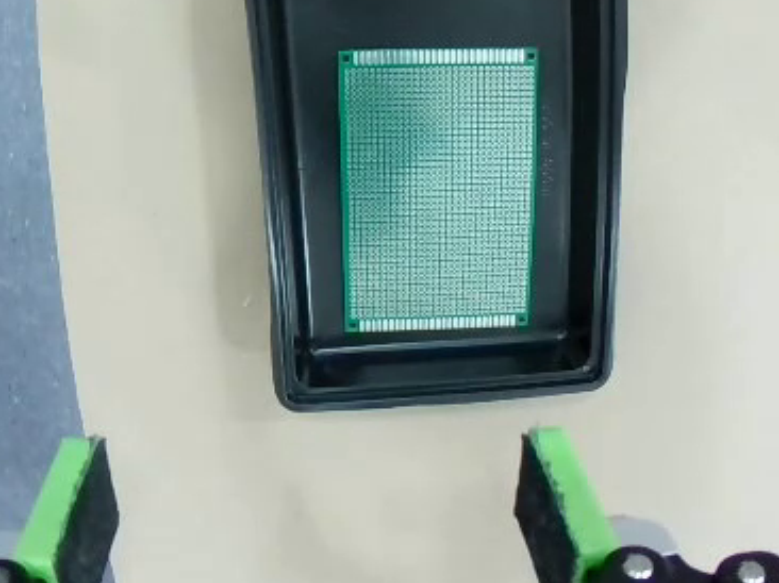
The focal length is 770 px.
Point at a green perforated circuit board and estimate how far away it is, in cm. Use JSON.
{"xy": [435, 120], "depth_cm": 30.1}
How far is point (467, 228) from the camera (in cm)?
31.4
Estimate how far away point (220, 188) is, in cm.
31.4
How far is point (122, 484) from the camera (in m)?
0.36
